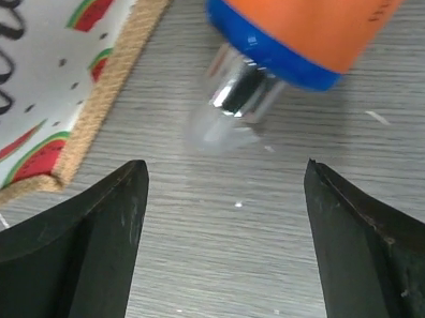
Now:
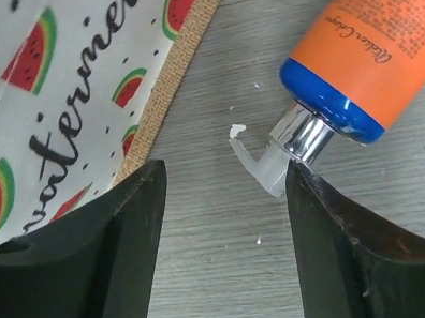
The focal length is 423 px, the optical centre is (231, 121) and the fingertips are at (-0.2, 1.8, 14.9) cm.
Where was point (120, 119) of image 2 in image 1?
[84, 45]
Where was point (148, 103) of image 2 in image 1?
[126, 23]
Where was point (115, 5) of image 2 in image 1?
out of view
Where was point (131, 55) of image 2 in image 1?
out of view
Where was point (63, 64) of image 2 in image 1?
out of view
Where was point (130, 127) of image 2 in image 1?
[101, 52]
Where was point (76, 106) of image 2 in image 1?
[1, 46]
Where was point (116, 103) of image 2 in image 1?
[75, 29]
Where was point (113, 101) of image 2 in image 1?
[69, 27]
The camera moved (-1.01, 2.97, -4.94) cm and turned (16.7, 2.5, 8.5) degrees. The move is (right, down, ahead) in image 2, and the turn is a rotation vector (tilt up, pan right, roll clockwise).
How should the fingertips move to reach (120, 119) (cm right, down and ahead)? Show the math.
Same point in image 1: (84, 45)
Lens distortion: small
Corrected for the turn = (84, 45) rotated by (-16.7, -2.5, -8.5) degrees = (63, 193)
Parallax in y = 193 − 119 = 74 px
Pixels from centre = 193 − 121 = 72 px
Depth = (focal length × move down − pixels from centre × move ahead) / parallax = (423 × 2.97 − 72 × (-4.94)) / 74 = (1256.31 − (-355.68)) / 74 = 1611.99 / 74 = 21.8 cm
Right of the camera = (x − centre x) × depth / focal length = (120 − 231) × 21.8 / 423 = -5.7 cm
Down from the camera = (y − centre y) × depth / focal length = (119 − 121) × 21.8 / 423 = -0.1 cm
From the fingertips = (right, down, depth) − fingertips = (-5.7, -0.1, 21.8) − (-0.2, 1.8, 14.9) = (-5.5, -1.9, 6.9) cm
Between the fingers? no
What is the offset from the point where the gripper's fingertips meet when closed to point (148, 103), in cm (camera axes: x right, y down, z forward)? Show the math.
Same point in image 1: (126, 23)
Lens distortion: small
Corrected for the turn = (126, 23) rotated by (-16.7, -2.5, -8.5) degrees = (104, 165)
Parallax in y = 165 − 103 = 62 px
Pixels from centre = 165 − 121 = 44 px
Depth = (focal length × move down − pixels from centre × move ahead) / parallax = (423 × 2.97 − 44 × (-4.94)) / 62 = (1256.31 − (-217.36)) / 62 = 1473.67 / 62 = 23.8 cm
Right of the camera = (x − centre x) × depth / focal length = (148 − 231) × 23.8 / 423 = -4.7 cm
Down from the camera = (y − centre y) × depth / focal length = (103 − 121) × 23.8 / 423 = -1.0 cm
From the fingertips = (right, down, depth) − fingertips = (-4.7, -1.0, 23.8) − (-0.2, 1.8, 14.9) = (-4.5, -2.8, 8.9) cm
Between the fingers? no
